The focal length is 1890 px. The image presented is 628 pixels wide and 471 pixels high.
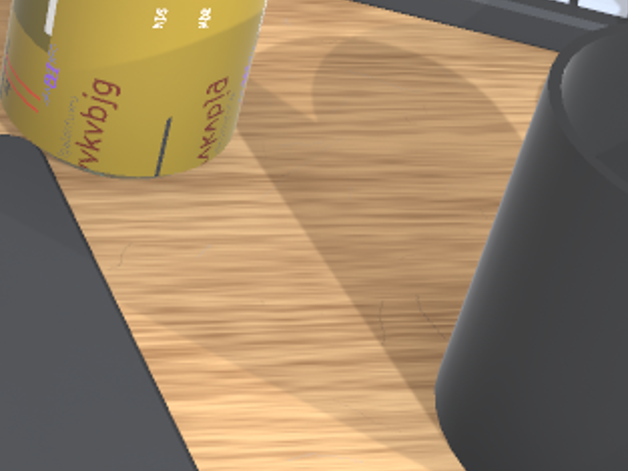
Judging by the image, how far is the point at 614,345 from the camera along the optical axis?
0.410 meters

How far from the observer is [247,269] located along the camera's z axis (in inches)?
19.41

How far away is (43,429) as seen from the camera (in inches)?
16.61

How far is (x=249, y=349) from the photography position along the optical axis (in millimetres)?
470
